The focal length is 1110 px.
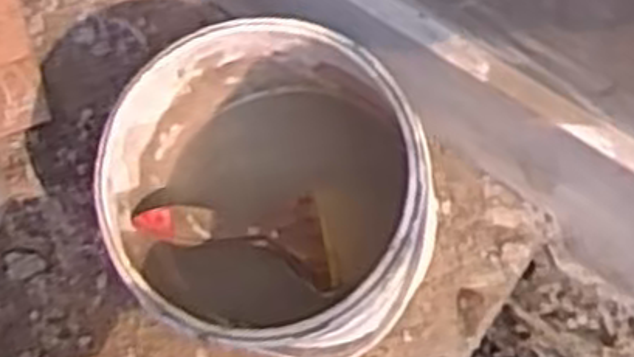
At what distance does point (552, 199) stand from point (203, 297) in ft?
0.782

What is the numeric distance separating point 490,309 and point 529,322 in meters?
0.197

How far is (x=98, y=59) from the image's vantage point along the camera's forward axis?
806mm

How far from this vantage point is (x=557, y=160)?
676mm

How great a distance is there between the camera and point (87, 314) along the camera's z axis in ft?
2.565

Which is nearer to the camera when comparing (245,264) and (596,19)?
(596,19)

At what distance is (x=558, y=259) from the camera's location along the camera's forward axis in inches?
31.56

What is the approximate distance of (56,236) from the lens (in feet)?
2.595

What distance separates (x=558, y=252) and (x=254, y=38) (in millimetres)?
295

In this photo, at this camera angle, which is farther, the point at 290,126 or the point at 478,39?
the point at 290,126

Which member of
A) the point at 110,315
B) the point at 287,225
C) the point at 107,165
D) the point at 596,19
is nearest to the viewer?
the point at 596,19

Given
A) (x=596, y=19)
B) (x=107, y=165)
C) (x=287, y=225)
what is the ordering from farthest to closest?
(x=287, y=225), (x=107, y=165), (x=596, y=19)

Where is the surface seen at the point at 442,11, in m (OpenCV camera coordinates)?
(0.072, -0.095, 0.632)

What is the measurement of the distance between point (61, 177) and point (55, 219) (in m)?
0.030

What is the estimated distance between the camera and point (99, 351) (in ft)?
2.551

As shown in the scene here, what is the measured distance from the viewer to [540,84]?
0.632 m

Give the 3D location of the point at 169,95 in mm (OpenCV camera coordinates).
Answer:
(-87, -49, 661)

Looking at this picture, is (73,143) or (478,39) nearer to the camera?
(478,39)

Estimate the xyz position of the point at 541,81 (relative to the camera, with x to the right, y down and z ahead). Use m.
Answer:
(0.128, -0.055, 0.630)

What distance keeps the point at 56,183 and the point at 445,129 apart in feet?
0.917

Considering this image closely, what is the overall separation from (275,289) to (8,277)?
0.208 meters

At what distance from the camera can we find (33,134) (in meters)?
0.803

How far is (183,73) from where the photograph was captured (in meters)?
0.653
